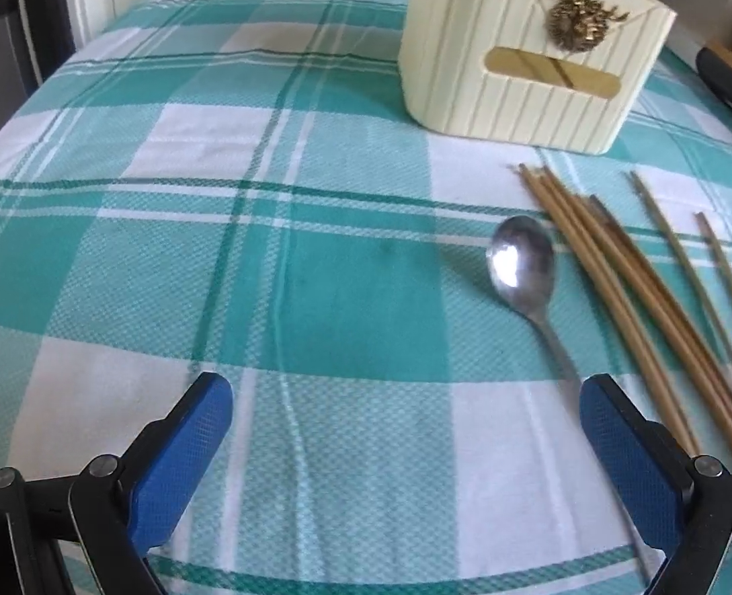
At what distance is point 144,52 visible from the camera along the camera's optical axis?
0.949 ft

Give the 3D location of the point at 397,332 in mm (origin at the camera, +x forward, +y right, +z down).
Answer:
(163, 12, 14)

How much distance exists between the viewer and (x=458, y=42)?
19.0cm

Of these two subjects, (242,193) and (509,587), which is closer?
(509,587)

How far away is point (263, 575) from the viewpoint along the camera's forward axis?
0.354 ft

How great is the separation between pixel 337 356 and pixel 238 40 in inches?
12.08

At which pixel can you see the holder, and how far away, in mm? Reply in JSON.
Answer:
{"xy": [532, 36], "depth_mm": 180}

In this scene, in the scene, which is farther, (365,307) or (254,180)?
(254,180)

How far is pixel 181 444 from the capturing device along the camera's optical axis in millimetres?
86

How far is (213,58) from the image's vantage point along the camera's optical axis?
11.06 inches

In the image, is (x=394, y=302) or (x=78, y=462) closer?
(x=78, y=462)

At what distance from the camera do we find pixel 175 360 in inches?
5.76

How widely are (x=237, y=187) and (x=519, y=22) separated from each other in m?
0.173

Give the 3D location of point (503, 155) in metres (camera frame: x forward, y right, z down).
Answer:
(0.237, 0.085, -0.087)

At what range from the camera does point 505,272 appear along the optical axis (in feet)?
0.550

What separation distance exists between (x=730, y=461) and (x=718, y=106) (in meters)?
0.563

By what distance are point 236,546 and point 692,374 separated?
210 millimetres

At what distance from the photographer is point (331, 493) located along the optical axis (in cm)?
12.7
